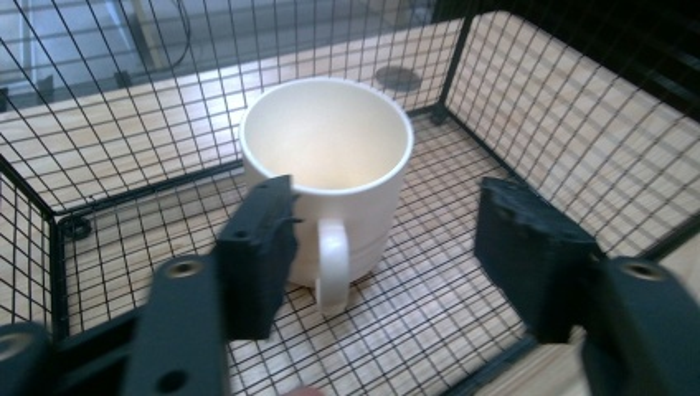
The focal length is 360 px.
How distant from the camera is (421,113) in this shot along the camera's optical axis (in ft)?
1.094

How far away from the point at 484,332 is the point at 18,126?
381mm

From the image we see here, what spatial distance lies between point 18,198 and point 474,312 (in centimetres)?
30.8

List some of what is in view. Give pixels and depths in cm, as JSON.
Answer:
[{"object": "cream-white ceramic mug", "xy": [326, 177], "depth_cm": 22.4}]

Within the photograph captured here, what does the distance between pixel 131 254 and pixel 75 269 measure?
0.031 meters

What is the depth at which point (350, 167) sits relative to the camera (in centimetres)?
21.9

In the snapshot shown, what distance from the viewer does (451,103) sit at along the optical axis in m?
0.347

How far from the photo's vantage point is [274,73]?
362 mm

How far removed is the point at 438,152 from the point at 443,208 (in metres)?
0.061

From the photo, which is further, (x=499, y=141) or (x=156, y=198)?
(x=499, y=141)

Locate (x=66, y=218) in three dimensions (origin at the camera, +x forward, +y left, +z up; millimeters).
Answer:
(232, 185, -13)

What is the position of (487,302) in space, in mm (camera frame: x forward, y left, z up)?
(223, -86, -65)

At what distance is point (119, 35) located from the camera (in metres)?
1.067

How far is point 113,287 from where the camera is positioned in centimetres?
21.0

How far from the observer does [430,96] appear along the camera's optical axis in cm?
35.5

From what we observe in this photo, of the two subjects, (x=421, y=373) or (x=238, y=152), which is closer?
(x=421, y=373)

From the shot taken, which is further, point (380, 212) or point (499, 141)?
point (499, 141)

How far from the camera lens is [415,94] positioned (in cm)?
35.5
